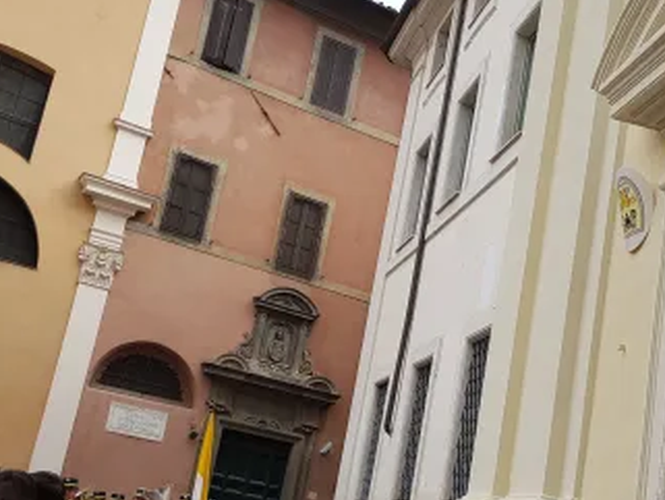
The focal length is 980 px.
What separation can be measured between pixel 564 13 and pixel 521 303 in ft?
9.39

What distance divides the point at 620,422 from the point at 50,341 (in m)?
13.5

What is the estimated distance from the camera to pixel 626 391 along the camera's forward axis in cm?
682

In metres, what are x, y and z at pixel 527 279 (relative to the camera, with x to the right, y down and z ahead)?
(1.71, 0.26, 8.49)

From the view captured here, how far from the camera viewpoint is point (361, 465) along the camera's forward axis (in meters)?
14.9

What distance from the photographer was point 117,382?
18.7m

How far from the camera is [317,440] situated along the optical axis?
776 inches

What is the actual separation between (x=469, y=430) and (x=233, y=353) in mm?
9254

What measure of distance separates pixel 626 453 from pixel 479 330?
4.30m

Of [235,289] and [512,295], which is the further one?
[235,289]

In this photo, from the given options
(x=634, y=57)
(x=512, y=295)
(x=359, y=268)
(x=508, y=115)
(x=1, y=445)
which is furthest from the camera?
(x=359, y=268)

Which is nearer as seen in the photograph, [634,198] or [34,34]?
[634,198]

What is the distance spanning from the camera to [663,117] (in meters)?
7.04

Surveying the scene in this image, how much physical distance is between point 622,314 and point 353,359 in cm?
1347

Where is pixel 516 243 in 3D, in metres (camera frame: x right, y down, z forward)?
(1.69, -0.05, 8.88)

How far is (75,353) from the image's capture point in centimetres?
1817

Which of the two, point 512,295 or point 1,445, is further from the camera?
point 1,445

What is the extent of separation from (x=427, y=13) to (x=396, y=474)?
8.32m

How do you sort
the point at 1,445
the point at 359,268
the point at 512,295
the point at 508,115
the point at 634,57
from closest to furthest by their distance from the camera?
1. the point at 634,57
2. the point at 512,295
3. the point at 508,115
4. the point at 1,445
5. the point at 359,268

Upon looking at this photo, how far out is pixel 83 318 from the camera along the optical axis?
60.4 feet

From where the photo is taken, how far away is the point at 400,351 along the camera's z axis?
13.7 meters

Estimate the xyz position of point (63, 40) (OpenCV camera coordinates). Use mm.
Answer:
(-5270, -4084, 19625)

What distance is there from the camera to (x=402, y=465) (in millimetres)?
12959
